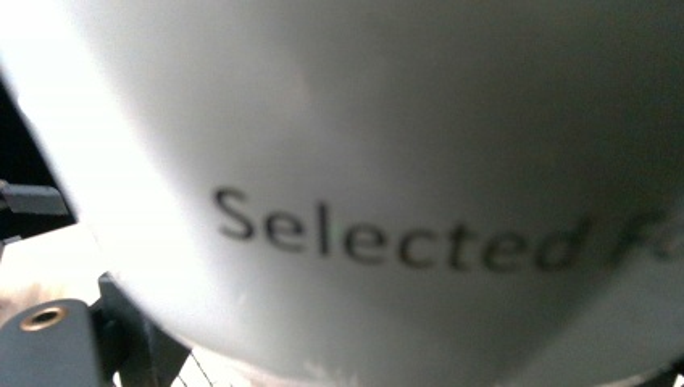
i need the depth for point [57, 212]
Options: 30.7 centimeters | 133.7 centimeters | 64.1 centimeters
30.7 centimeters
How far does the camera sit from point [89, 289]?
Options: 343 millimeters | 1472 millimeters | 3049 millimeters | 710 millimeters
343 millimeters
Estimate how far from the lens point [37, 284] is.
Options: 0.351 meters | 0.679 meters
0.351 meters
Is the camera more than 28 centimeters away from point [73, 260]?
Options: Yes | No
Yes
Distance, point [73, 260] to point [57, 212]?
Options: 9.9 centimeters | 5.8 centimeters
9.9 centimeters
